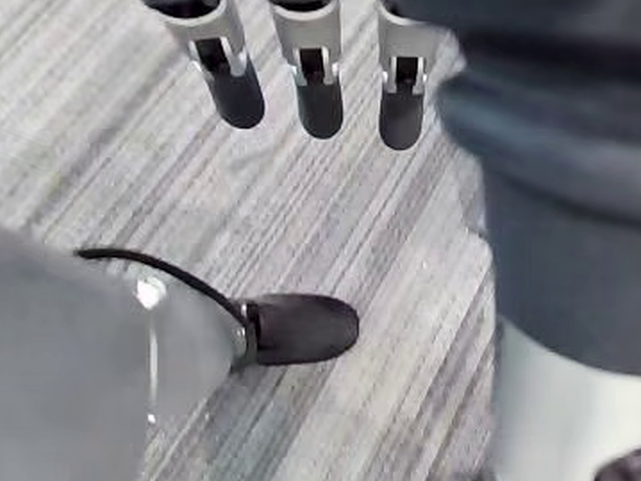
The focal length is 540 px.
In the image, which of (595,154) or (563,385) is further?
(563,385)

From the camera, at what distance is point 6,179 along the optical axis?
563 millimetres

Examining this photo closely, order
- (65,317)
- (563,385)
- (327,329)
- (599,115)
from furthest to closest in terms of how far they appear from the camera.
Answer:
(327,329) → (65,317) → (563,385) → (599,115)

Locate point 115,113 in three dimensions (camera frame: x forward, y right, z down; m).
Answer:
(0.585, -0.206, -0.130)

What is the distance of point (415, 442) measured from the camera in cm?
54.4

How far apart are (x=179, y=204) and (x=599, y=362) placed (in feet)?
1.76

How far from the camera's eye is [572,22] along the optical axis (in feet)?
0.15

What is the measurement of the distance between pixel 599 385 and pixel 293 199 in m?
0.50

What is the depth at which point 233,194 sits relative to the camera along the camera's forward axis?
57.7cm

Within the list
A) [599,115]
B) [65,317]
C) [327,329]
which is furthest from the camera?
[327,329]

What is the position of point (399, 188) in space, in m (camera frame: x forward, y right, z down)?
(0.601, 0.089, -0.059)

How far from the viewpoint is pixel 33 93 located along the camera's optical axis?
58.3 centimetres

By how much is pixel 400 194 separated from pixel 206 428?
12.12 inches

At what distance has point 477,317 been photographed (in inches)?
22.79

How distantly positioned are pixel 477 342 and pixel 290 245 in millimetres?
228

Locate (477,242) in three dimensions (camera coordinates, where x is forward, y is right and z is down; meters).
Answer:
(0.599, 0.180, 0.001)

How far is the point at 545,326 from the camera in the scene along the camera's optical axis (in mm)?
67

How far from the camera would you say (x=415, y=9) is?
0.193 feet

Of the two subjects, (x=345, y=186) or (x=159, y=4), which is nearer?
(x=159, y=4)

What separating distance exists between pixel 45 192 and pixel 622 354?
58.4 centimetres

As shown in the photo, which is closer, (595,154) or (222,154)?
(595,154)

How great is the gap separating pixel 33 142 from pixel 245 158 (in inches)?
7.83

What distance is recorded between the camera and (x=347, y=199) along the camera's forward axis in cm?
59.1
